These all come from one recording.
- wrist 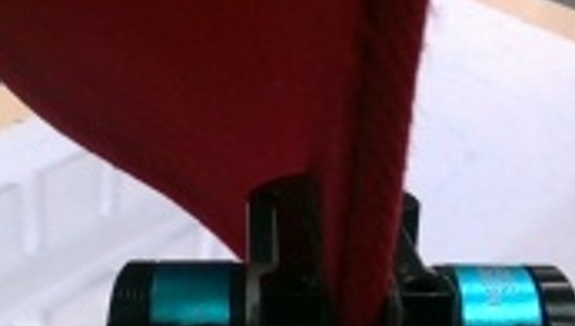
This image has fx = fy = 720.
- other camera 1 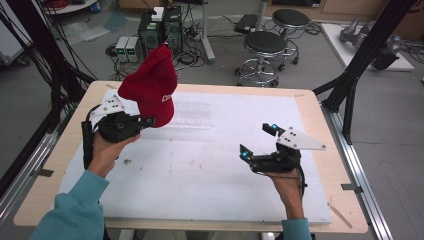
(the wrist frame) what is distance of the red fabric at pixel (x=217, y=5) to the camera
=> 9.3 cm.
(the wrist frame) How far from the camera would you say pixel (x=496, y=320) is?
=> 8.3 cm.
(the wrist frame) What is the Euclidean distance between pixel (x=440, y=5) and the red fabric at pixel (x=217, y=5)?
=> 56.0 cm.
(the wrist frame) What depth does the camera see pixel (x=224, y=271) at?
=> 8.9 cm.
